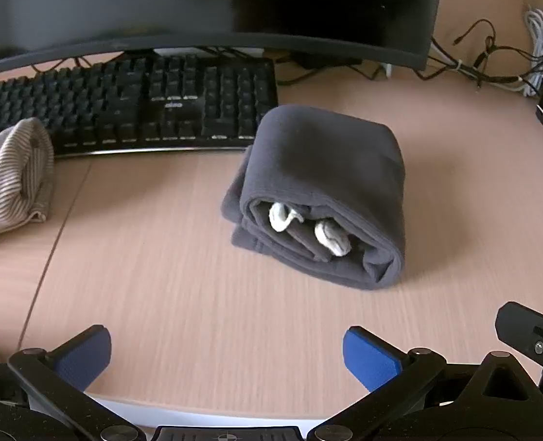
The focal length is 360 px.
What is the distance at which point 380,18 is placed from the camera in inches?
13.59

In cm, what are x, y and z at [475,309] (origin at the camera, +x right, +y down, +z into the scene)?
(18.7, 7.6, 28.6)

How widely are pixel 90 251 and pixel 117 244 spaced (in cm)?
2.6

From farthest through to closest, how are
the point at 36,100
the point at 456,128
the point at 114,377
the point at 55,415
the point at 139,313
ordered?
the point at 456,128, the point at 36,100, the point at 139,313, the point at 114,377, the point at 55,415

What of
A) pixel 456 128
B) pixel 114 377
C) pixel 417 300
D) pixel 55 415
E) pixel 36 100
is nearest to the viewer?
pixel 55 415

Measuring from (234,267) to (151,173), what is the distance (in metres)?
0.141

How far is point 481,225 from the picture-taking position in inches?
13.89

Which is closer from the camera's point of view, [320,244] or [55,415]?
[55,415]

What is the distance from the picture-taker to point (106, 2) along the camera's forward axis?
1.041 feet

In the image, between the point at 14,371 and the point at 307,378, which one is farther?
the point at 307,378

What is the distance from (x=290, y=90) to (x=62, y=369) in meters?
0.461

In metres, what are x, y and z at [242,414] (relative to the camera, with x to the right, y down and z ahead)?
(-0.017, 0.131, 0.222)

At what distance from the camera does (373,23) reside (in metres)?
0.350

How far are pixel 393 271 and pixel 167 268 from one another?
0.181 m

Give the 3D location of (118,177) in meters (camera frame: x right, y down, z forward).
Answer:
(-0.156, -0.047, 0.351)

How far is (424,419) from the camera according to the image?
0.063 metres

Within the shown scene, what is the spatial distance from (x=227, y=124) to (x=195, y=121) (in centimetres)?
3.4

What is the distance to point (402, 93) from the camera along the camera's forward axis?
514 millimetres

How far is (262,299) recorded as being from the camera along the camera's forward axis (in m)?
0.278

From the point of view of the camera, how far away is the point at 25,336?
0.232m

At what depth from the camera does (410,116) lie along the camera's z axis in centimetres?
47.1

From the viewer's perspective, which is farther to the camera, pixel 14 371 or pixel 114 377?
pixel 114 377

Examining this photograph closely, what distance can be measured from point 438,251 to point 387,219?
9.9 centimetres
